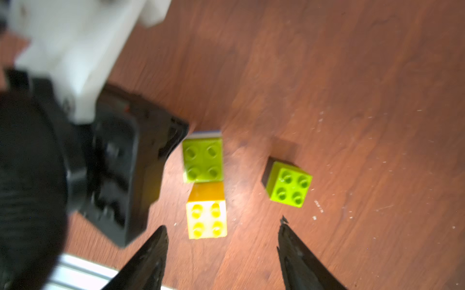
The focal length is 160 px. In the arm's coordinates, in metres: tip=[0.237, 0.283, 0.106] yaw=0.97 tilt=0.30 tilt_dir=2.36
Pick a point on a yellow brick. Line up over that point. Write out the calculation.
Yellow brick: at (205, 206)
Spot straight below the gripper: (226, 204)
Offset right in the image ≈ -0.016 m
Offset up in the image ≈ -0.001 m
Image right, in the arm's axes = (cos(yaw), sin(yaw)) = (cos(0.97), sin(0.97)) = (0.565, 0.825)
Image up, in the arm's axes = (-sin(yaw), cos(yaw)) = (-0.825, 0.565)
Move = offset right · image right + offset up · image up = -0.016 · (0.565, 0.825) + (-0.001) · (-0.825, 0.565) = (-0.008, -0.014) m
Target = tip + move = (0.237, 0.283) + (-0.008, -0.014) = (0.229, 0.269) m
Length of the move = √((-0.008)² + (-0.014)²) = 0.016 m
Lined up before moving (within 0.02 m)? 0.016 < 0.02, so yes
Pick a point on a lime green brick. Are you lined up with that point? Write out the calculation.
Lime green brick: at (202, 151)
Spot straight below the gripper: (226, 204)
Offset right in the image ≈ -0.019 m
Offset up in the image ≈ 0.039 m
Image right, in the arm's axes = (cos(yaw), sin(yaw)) = (cos(0.97), sin(0.97)) = (0.565, 0.825)
Image up, in the arm's axes = (-sin(yaw), cos(yaw)) = (-0.825, 0.565)
Move = offset right · image right + offset up · image up = -0.019 · (0.565, 0.825) + 0.039 · (-0.825, 0.565) = (-0.043, 0.006) m
Target = tip + move = (0.237, 0.283) + (-0.043, 0.006) = (0.194, 0.289) m
Length of the move = √((-0.043)² + 0.006²) = 0.043 m
Lined up (within 0.02 m)? 0.043 ≥ 0.02, so no
